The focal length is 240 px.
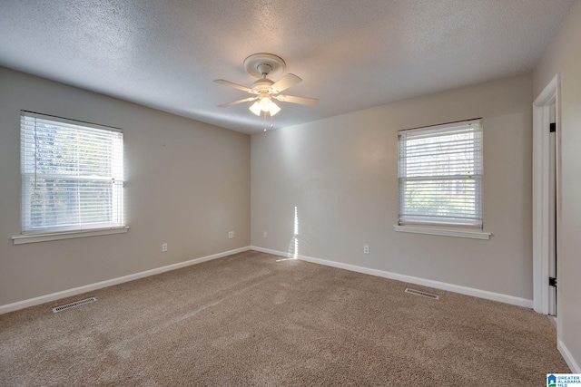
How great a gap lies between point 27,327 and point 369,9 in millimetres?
3882

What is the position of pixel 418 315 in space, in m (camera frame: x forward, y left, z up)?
(2.39, -1.28, -1.22)

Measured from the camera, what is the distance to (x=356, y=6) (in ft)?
5.31

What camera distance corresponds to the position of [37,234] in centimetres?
261

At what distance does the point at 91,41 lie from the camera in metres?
1.98

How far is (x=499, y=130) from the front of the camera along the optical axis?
105 inches

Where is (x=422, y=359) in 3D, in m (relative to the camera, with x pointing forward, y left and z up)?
(1.77, -0.97, -1.23)

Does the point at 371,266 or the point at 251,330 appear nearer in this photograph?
the point at 251,330

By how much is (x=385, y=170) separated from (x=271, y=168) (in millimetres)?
2221

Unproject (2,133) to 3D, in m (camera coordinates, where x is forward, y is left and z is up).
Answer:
(2.43, 2.92, 0.61)

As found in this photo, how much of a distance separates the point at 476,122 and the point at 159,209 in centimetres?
444

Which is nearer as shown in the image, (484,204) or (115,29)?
(115,29)

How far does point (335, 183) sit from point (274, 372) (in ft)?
9.27

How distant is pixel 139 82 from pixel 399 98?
3.21 meters

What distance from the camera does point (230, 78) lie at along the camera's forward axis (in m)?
2.59

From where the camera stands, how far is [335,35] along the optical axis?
191cm

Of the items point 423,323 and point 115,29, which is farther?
point 423,323

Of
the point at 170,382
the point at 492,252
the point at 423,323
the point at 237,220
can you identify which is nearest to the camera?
the point at 170,382

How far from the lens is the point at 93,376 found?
5.31ft

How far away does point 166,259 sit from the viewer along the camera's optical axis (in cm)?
379

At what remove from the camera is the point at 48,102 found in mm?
2703

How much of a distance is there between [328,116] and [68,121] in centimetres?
345

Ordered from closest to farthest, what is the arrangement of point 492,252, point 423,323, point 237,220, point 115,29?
point 115,29, point 423,323, point 492,252, point 237,220
